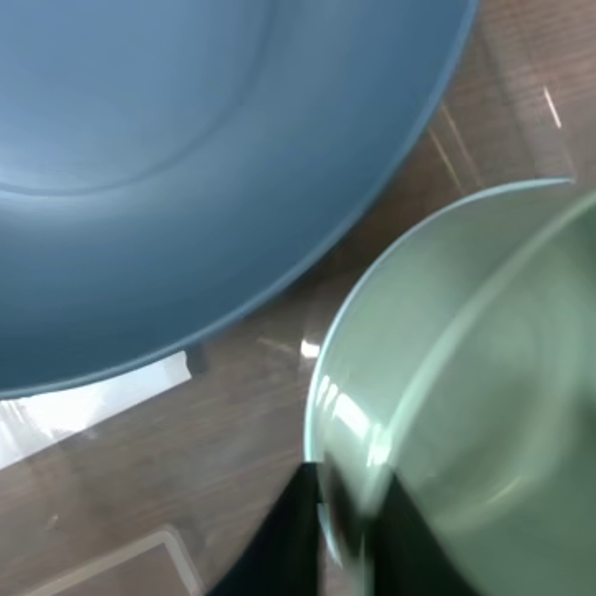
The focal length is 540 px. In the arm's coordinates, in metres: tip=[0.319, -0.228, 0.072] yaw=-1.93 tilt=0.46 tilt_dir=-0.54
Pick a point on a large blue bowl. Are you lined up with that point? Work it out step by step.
Large blue bowl: pixel (105, 159)
Going straight down, the gripper lands at: (325, 401)
Error right in the image ≈ -0.061 m
Error up in the image ≈ 0.071 m
Image right, in the arm's axes = (cos(yaw), sin(yaw)) = (cos(-1.93), sin(-1.93)) = (-0.352, -0.936)
Image up, in the arm's axes = (-sin(yaw), cos(yaw)) = (0.936, -0.352)
Move = error right · image right + error up · image up = -0.061 · (-0.352, -0.936) + 0.071 · (0.936, -0.352) = (0.088, 0.032) m
Target = tip + move = (0.319, -0.228) + (0.088, 0.032) = (0.407, -0.196) m
Length of the move = √(0.088² + 0.032²) = 0.094 m
Lined up (within 0.02 m)? 0.094 ≥ 0.02, so no
